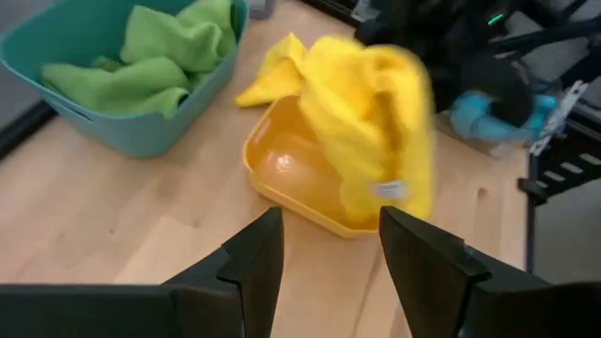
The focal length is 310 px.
[request] To grab the orange basket at pixel (291, 179), do I steer left or right?
[reply] Left
[request] Robot, is the teal basket at pixel (122, 130) under 70cm from your finger tips? Reply YES or NO.
[reply] YES
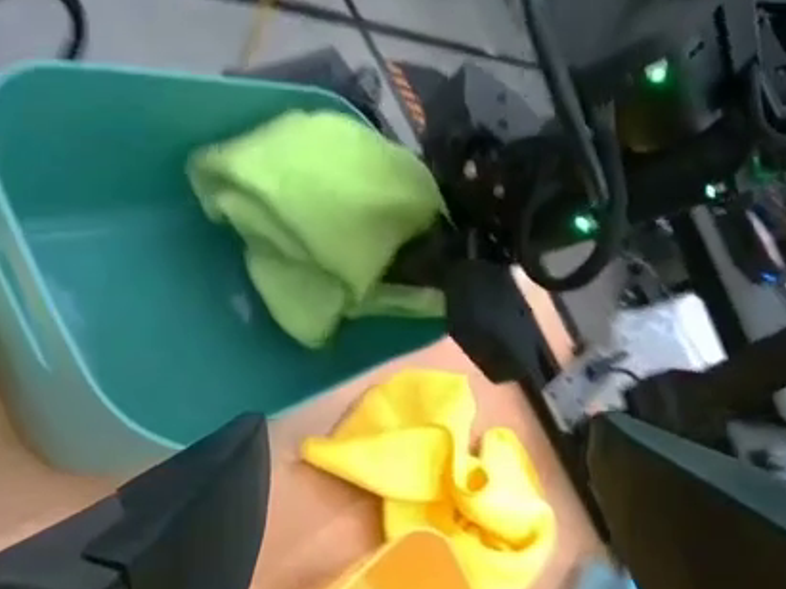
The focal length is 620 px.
[request] To grab the green towel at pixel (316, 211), do I steer left or right?
[reply] Left
